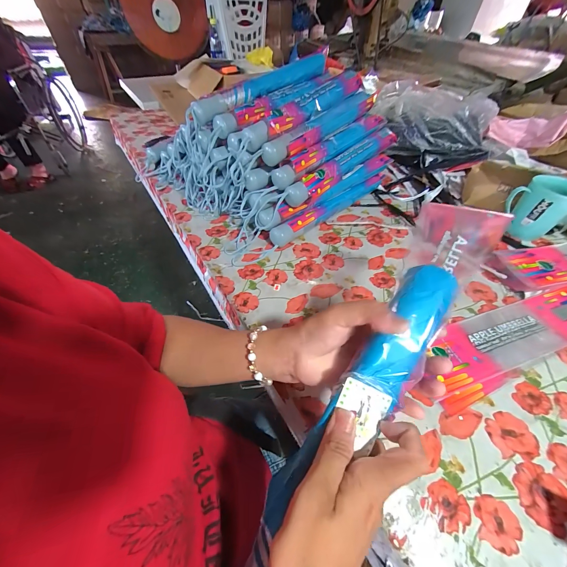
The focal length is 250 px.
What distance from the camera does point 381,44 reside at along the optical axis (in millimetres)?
1436

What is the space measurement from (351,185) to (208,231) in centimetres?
31.5

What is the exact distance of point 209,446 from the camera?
0.873 ft

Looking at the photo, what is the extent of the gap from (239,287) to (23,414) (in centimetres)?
28.8

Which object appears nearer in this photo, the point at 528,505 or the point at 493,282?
the point at 528,505

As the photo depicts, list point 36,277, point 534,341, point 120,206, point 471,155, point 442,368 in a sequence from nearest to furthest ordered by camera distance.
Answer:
1. point 36,277
2. point 442,368
3. point 534,341
4. point 471,155
5. point 120,206

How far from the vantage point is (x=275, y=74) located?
0.50m

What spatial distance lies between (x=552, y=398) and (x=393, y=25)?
6.143 ft

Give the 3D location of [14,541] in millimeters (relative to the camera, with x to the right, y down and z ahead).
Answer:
(-117, 112, 110)

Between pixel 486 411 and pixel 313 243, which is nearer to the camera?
pixel 486 411

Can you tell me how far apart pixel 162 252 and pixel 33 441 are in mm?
1426

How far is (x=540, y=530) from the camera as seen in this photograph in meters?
0.23

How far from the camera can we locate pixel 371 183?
1.930ft

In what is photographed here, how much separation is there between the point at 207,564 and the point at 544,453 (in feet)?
1.12

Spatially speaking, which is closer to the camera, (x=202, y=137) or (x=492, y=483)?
(x=492, y=483)

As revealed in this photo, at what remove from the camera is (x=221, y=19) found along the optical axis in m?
1.22

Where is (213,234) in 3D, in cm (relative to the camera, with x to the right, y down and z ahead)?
(-13.7, -9.7, 49.5)

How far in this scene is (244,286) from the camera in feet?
1.34

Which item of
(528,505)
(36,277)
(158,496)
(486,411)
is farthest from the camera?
(486,411)

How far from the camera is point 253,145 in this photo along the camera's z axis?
1.408 ft

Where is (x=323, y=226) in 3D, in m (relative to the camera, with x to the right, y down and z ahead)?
(0.082, -0.117, 0.520)

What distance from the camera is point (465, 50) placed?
160.1 cm

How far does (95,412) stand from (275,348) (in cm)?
13.9
